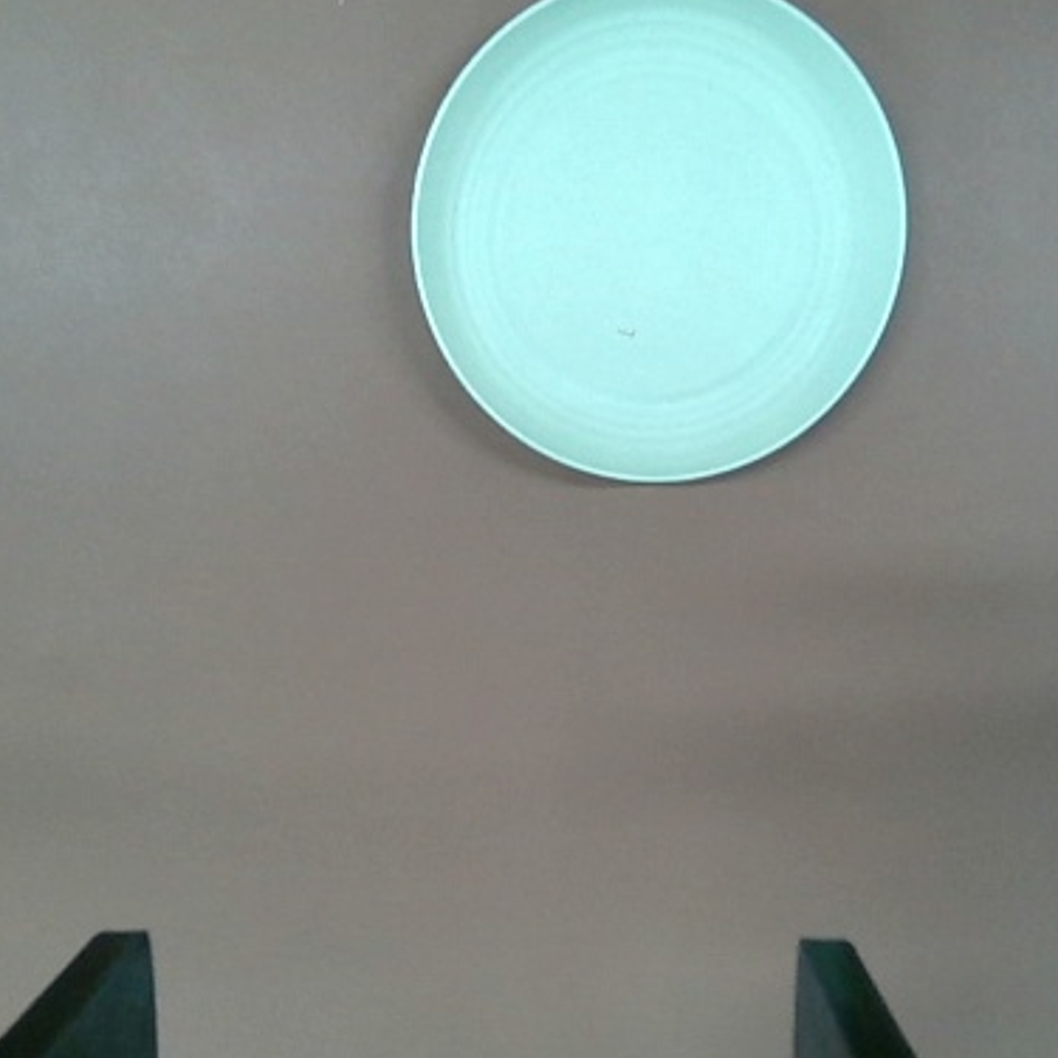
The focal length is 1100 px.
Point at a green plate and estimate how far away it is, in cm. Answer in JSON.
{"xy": [658, 224], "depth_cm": 51.5}
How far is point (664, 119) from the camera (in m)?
0.506
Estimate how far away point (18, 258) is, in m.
0.519
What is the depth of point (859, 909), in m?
0.572
